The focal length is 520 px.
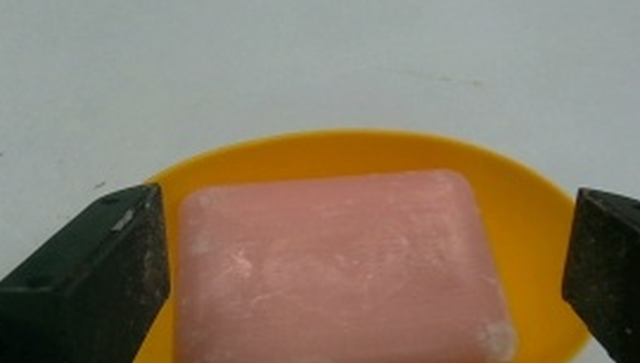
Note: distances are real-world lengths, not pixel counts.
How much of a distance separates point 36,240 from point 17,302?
0.134 meters

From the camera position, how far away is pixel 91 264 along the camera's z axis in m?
0.070

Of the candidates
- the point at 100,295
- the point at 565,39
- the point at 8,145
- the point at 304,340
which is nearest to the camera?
the point at 100,295

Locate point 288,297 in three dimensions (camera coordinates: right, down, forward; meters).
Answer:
(-0.007, 0.026, 0.114)

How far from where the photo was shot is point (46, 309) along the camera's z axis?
62 millimetres

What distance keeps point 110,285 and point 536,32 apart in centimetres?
22.8

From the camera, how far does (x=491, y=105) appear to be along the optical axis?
216mm

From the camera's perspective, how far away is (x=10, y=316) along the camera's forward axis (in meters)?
0.062

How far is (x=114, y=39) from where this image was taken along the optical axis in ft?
0.762

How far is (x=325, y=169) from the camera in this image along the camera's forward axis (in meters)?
0.148

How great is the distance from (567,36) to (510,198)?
0.456 feet

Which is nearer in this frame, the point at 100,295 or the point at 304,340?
the point at 100,295

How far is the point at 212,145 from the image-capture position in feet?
0.664

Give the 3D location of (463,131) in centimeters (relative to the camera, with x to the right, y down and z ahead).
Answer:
(5.8, -2.0, 20.9)

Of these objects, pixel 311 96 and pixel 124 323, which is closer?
pixel 124 323

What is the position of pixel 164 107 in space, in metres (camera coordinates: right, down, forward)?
(-0.064, -0.030, 0.212)

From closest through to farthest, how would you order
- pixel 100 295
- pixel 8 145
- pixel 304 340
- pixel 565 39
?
pixel 100 295, pixel 304 340, pixel 8 145, pixel 565 39

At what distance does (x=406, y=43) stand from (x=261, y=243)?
0.147 metres

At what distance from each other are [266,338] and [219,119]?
0.120m

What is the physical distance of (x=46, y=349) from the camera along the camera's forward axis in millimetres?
63

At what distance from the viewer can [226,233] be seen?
0.122 metres

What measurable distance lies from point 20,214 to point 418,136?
144mm
